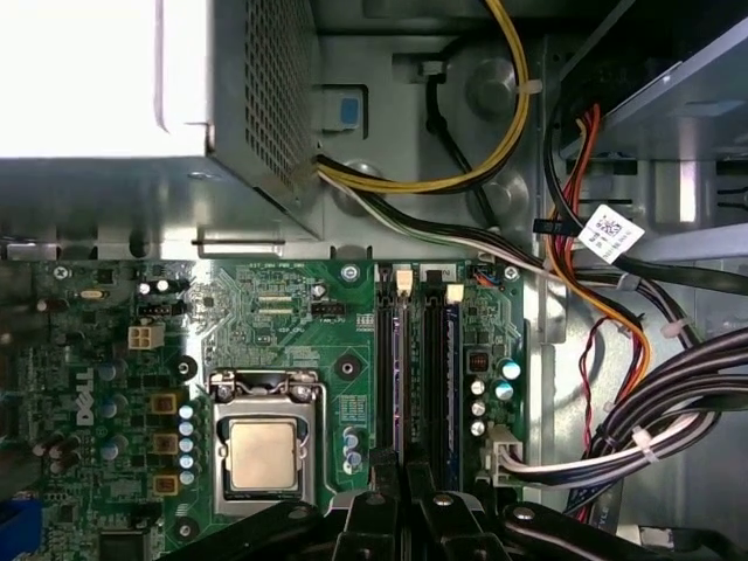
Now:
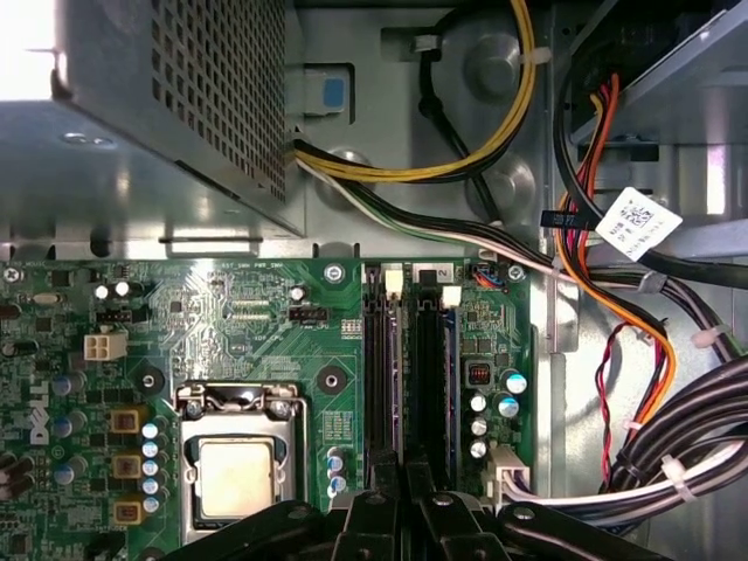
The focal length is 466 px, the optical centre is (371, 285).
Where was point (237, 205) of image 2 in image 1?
[282, 216]
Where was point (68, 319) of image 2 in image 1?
[111, 313]
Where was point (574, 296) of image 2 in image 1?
[562, 293]
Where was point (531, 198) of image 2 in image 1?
[524, 206]
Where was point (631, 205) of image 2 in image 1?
[605, 218]
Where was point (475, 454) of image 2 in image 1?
[475, 432]
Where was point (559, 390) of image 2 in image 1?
[549, 377]
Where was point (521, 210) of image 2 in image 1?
[516, 217]
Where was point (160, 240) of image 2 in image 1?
[193, 242]
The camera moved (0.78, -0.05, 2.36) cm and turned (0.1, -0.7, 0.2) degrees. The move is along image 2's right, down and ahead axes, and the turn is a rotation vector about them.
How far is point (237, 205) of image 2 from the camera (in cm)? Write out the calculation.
In image 1: (282, 216)
Lens distortion: small
Corrected for the turn = (282, 216) rotated by (-0.1, 0.7, -0.2) degrees = (288, 217)
Shift in x = 288 − 237 = 51 px
Pixels from centre = 288 − 371 = -83 px
Depth = (focal length × move right − pixels from centre × move ahead) / shift = (466 × 0.78 − (-83) × 2.36) / 51 = (363.48 − (-195.88)) / 51 = 559.36 / 51 = 11.0 cm
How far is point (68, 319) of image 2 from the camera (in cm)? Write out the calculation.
In image 1: (111, 313)
Lens distortion: small
Corrected for the turn = (111, 313) rotated by (-0.1, 0.7, -0.2) degrees = (118, 315)
Shift in x = 118 − 68 = 50 px
Pixels from centre = 118 − 371 = -253 px
Depth = (focal length × move right − pixels from centre × move ahead) / shift = (466 × 0.78 − (-253) × 2.36) / 50 = (363.48 − (-597.08)) / 50 = 960.56 / 50 = 19.2 cm
